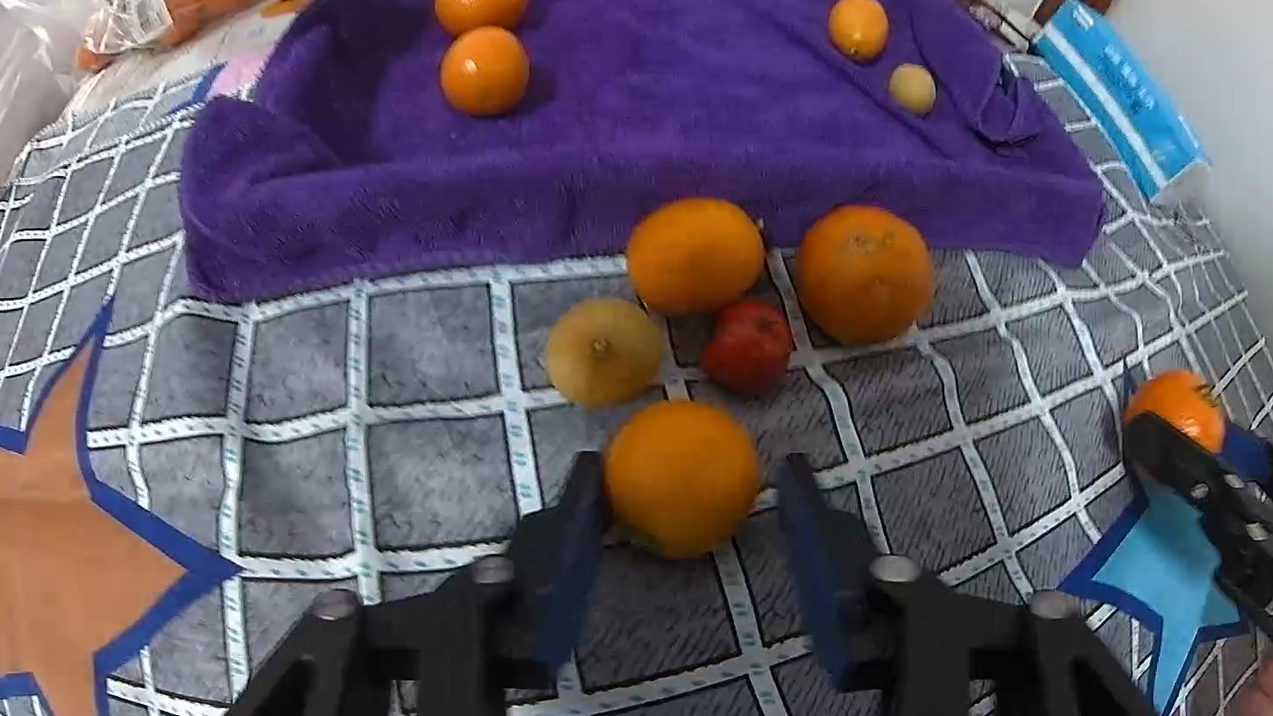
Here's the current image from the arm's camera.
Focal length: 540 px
In this gripper camera view, is the yellow fruit at column 602, row 350 too wide to fit between fingers that open to 5 centimetres? Yes or no? No.
vertically in the picture, does the yellow fruit at column 602, row 350 go down or up to reach the kumquat? Up.
Quick one: is the red fruit at column 746, row 345 closer to the lens than the small yellow-green fruit at column 913, row 87, or farther? Closer.
Which way, left or right, should the kumquat be dragged across the image to reach the yellow fruit at column 602, row 350? Left.
Is the red fruit at column 746, row 345 under 5 centimetres across? Yes or no? Yes.
